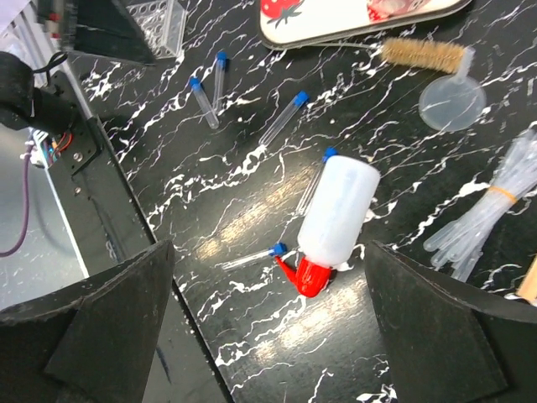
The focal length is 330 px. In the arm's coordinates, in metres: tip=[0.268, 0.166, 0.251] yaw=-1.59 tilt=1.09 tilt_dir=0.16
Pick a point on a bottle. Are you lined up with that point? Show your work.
Bottle: pixel (339, 211)
Where the gripper would land, going straight down: (333, 258)
Error right in the picture: about 0.008 m
Error up in the picture: about 0.046 m
Picture right, in the arm's axes = (cos(yaw), sin(yaw)) = (cos(-1.59), sin(-1.59)) = (-0.019, -1.000)
Picture up, in the arm's axes = (-sin(yaw), cos(yaw)) = (1.000, -0.019)
Move = error right * picture right + error up * picture up = 0.008 * (-0.019, -1.000) + 0.046 * (1.000, -0.019) = (0.046, -0.009) m
Goal = tip + move = (0.268, 0.166) + (0.046, -0.009) = (0.314, 0.157) m
Distance to move = sqrt(0.046^2 + (-0.009)^2) = 0.047 m
Lined up (within 0.02 m)? 0.047 >= 0.02, so no
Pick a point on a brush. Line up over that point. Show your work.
Brush: pixel (424, 54)
Where the gripper would land, going straight down: (333, 258)
Error right in the picture: about 0.106 m
Error up in the picture: about 0.216 m
Picture right, in the arm's axes = (cos(yaw), sin(yaw)) = (cos(-1.59), sin(-1.59)) = (-0.019, -1.000)
Picture up, in the arm's axes = (-sin(yaw), cos(yaw)) = (1.000, -0.019)
Move = error right * picture right + error up * picture up = 0.106 * (-0.019, -1.000) + 0.216 * (1.000, -0.019) = (0.214, -0.110) m
Goal = tip + move = (0.268, 0.166) + (0.214, -0.110) = (0.482, 0.056) m
Distance to move = sqrt(0.214^2 + (-0.110)^2) = 0.241 m
Lined up to begin with (within 0.02 m)? 0.241 >= 0.02, so no
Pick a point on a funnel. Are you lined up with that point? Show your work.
Funnel: pixel (450, 102)
Where the gripper would land, going straight down: (333, 258)
Error right in the picture: about 0.130 m
Error up in the picture: about 0.166 m
Picture right, in the arm's axes = (cos(yaw), sin(yaw)) = (cos(-1.59), sin(-1.59)) = (-0.019, -1.000)
Picture up, in the arm's axes = (-sin(yaw), cos(yaw)) = (1.000, -0.019)
Move = error right * picture right + error up * picture up = 0.130 * (-0.019, -1.000) + 0.166 * (1.000, -0.019) = (0.164, -0.133) m
Goal = tip + move = (0.268, 0.166) + (0.164, -0.133) = (0.432, 0.033) m
Distance to move = sqrt(0.164^2 + (-0.133)^2) = 0.211 m
Lined up (within 0.02 m)? 0.211 >= 0.02, so no
